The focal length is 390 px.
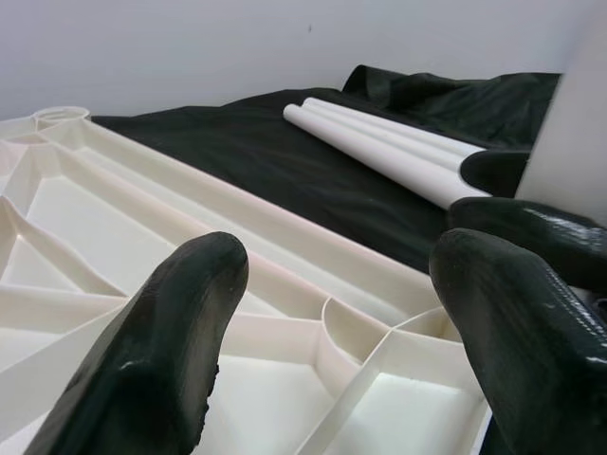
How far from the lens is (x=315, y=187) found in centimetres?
38.9

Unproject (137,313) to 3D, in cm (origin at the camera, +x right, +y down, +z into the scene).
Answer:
(-2.9, 1.5, 6.4)

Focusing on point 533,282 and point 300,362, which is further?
point 300,362

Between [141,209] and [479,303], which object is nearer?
[479,303]

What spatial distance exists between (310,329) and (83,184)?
263 millimetres

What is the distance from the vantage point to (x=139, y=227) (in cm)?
29.1

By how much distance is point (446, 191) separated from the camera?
36.0 centimetres

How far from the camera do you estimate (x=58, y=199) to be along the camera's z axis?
31.6 centimetres

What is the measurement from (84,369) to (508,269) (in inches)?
2.94

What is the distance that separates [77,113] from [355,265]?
39.8 cm

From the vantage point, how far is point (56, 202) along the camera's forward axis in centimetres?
31.2

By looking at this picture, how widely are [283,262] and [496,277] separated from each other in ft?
0.698

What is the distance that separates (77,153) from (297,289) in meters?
0.310

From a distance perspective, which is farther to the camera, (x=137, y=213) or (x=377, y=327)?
(x=137, y=213)

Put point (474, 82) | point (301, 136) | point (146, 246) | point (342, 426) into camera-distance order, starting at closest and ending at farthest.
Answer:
point (342, 426), point (146, 246), point (301, 136), point (474, 82)

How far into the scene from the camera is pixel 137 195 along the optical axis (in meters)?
0.306

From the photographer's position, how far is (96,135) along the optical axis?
40.7cm

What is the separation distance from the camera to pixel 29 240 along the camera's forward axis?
27.4cm

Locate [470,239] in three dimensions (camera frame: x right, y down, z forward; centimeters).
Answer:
(3.7, 0.3, 8.9)

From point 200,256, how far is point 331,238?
7.71 inches

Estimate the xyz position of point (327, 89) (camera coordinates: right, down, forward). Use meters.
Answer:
(0.033, -0.256, 0.715)

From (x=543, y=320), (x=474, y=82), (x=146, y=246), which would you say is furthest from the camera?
(x=474, y=82)

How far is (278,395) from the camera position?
170mm
